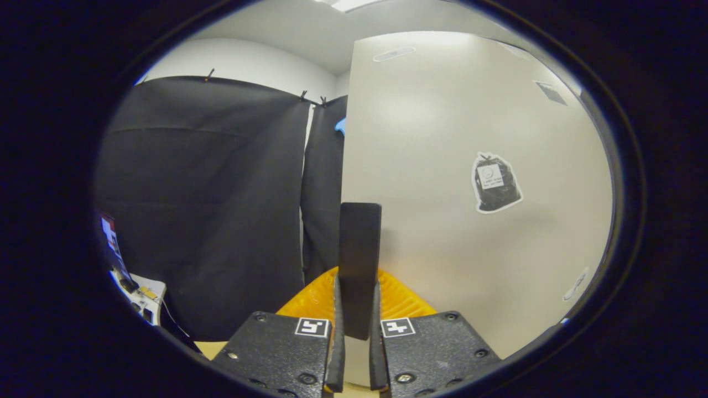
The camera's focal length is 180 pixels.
What's the camera depth reading for the point at (264, 284)?

approximately 0.456 meters

I want to know how far the point at (350, 93) is from the camera.

approximately 0.182 meters

whether the point at (307, 190) is farther from the viewer than the point at (362, 268)
Yes or no?

yes

How far apart are the point at (264, 284) and the point at (396, 214) in real space, point to point?

approximately 0.533 meters

Please identify which of the point at (316, 216) and the point at (469, 210) is nearest the camera.

the point at (469, 210)

How far away does the point at (396, 214) sit from the point where this was shot?

approximately 0.141 meters

